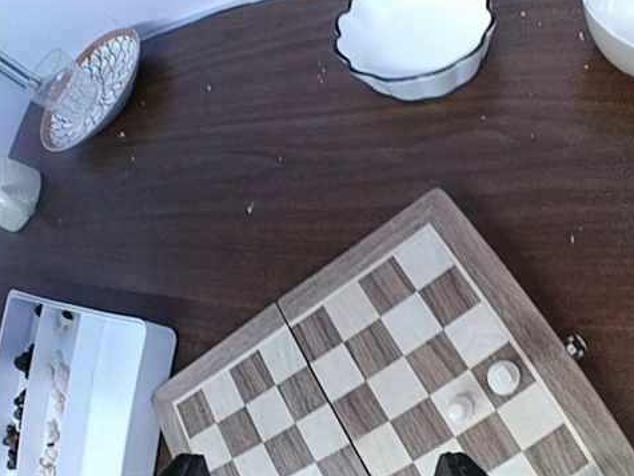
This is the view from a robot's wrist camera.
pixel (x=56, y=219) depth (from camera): 53.7 cm
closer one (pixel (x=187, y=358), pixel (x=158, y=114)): Pixel (x=187, y=358)
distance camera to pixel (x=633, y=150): 27.5 cm
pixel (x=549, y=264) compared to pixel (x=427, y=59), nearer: Pixel (x=549, y=264)
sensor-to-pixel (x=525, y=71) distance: 33.3 cm
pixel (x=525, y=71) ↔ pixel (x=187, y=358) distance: 37.8 cm
